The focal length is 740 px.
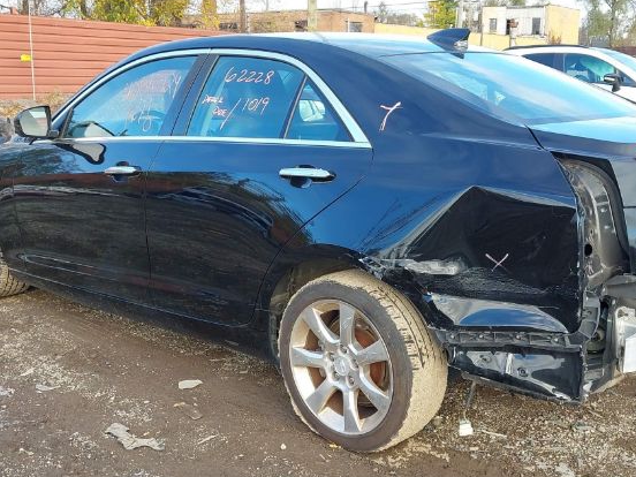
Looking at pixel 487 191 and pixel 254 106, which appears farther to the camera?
pixel 254 106

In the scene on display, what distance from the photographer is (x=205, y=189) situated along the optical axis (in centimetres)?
344

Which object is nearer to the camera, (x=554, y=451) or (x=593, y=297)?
(x=593, y=297)

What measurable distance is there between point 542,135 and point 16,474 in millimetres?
2429

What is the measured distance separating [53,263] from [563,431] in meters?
3.04

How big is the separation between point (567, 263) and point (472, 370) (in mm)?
538

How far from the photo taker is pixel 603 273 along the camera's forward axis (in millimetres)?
2521

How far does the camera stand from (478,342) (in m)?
2.65

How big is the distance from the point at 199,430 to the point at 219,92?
1.58 meters

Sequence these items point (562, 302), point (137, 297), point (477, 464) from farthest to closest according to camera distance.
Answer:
point (137, 297), point (477, 464), point (562, 302)

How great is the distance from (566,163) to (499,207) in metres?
0.28

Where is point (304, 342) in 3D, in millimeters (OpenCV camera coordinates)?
(-56, 451, 3200)

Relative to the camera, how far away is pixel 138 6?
2820 cm

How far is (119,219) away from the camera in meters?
3.93

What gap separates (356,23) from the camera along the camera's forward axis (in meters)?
56.3

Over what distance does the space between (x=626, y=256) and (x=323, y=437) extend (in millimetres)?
1466

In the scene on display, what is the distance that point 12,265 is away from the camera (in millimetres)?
4908

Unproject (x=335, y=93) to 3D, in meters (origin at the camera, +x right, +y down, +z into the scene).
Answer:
(0.08, -0.60, 3.12)

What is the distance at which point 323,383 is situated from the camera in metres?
3.12

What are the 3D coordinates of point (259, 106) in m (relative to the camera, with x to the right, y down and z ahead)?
(-0.26, -0.59, 3.41)

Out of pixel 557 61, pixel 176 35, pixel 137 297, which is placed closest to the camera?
pixel 137 297

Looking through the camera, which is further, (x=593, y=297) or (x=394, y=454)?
(x=394, y=454)

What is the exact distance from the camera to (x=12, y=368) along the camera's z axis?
13.5 ft
